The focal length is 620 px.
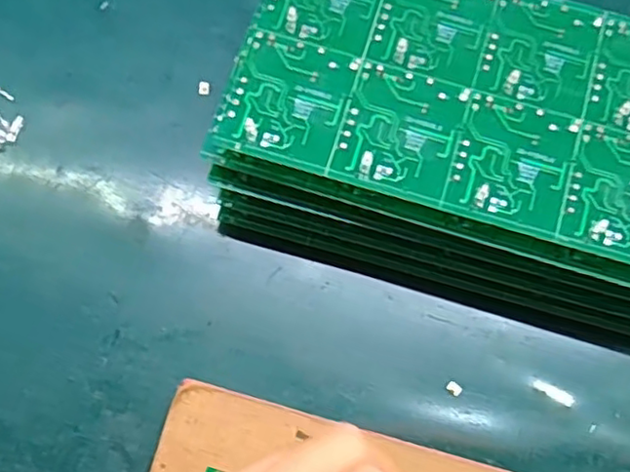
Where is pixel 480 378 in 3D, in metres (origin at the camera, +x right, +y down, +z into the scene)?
(0.073, 0.064, 0.265)

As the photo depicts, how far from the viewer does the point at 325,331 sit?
27.5 cm

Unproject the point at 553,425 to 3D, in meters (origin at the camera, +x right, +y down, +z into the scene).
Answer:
(0.105, 0.084, 0.258)

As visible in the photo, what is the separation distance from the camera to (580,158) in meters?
0.248

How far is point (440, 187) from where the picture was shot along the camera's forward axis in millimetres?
241

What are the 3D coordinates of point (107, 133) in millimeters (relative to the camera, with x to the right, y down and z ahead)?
(-97, -45, 309)

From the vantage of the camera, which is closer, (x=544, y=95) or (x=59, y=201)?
(x=544, y=95)

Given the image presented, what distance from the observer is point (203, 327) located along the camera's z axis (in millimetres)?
279

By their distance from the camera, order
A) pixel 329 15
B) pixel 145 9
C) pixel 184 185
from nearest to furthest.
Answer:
1. pixel 329 15
2. pixel 184 185
3. pixel 145 9

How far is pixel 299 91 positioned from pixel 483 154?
7.6 centimetres

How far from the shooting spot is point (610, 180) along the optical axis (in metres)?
0.244

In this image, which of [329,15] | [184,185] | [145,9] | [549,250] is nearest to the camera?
[549,250]

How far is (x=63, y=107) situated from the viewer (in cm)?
31.4

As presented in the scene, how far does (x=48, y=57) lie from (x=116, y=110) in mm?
46

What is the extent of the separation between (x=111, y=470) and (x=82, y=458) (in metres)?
0.014

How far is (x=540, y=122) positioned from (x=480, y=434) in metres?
0.131

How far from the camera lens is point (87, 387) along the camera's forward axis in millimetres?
267

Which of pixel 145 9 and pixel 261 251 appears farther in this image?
pixel 145 9

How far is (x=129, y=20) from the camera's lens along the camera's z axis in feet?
1.079

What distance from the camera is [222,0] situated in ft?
1.085

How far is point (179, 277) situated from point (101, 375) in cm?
5.5
